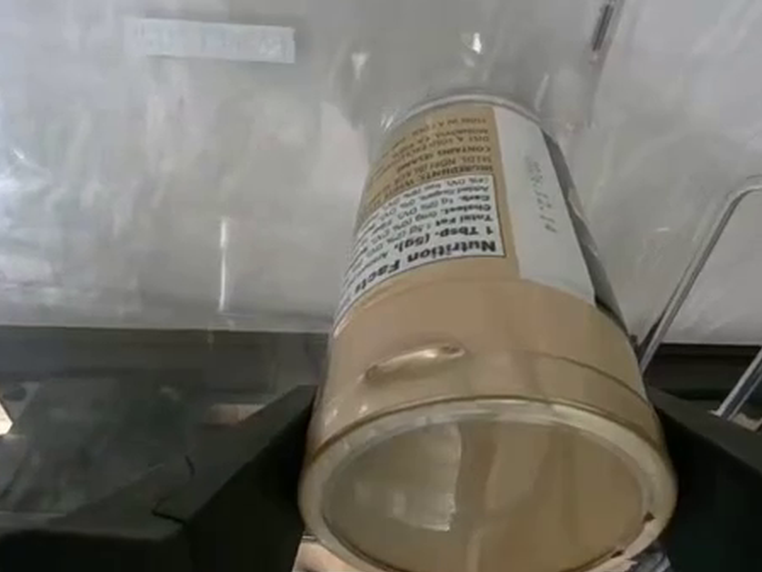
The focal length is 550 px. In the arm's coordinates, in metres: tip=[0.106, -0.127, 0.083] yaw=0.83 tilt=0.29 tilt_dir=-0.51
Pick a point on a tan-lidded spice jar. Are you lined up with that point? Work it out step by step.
Tan-lidded spice jar: at (471, 290)
Spot straight below the gripper: (475, 408)
Offset right in the picture ≈ -0.003 m
Offset up in the picture ≈ 0.033 m
Picture right, in the arm's axes = (cos(yaw), sin(yaw)) = (cos(0.83), sin(0.83)) = (0.675, 0.738)
Picture up, in the arm's axes = (-sin(yaw), cos(yaw)) = (-0.738, 0.675)
Move = offset right × picture right + offset up × picture up = -0.003 × (0.675, 0.738) + 0.033 × (-0.738, 0.675) = (-0.026, 0.020) m
Target = tip + move = (0.106, -0.127) + (-0.026, 0.020) = (0.080, -0.107) m
Length of the move = √((-0.026)² + 0.020²) = 0.033 m
Lined up (within 0.02 m)? 0.033 ≥ 0.02, so no
